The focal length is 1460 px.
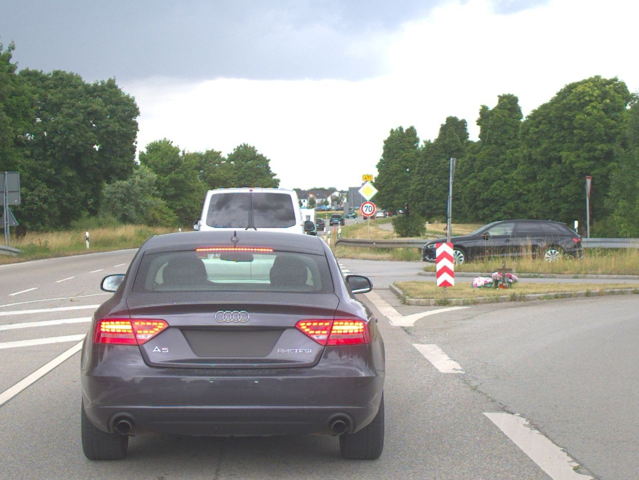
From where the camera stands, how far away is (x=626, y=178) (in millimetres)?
70528

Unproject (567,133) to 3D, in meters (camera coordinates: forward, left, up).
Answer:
(78.78, -13.37, 5.72)

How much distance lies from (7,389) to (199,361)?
5.25 meters

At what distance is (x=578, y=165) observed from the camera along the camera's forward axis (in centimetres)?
7834

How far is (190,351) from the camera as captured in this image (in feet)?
24.9

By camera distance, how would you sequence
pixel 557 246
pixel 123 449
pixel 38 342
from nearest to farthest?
pixel 123 449 < pixel 38 342 < pixel 557 246

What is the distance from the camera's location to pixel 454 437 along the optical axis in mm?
10014

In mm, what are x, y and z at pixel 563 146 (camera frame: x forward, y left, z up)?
(78535, -13125, 4953)

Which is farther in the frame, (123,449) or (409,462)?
(409,462)

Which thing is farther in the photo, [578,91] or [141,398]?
[578,91]

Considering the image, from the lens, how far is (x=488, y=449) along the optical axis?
956cm

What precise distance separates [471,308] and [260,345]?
1602cm

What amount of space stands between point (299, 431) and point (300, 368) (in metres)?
0.33

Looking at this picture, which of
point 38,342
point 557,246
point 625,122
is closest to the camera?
point 38,342

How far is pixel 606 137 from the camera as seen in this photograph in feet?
252

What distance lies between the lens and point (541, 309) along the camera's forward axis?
23344 mm

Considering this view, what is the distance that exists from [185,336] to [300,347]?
24.7 inches

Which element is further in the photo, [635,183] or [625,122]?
[625,122]

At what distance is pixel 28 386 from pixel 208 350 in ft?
17.8

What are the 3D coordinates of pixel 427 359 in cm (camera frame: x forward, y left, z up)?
(1541, -114, -125)

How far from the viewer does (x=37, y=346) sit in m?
16.7

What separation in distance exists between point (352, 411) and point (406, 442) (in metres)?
1.84

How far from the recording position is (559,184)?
78641 millimetres
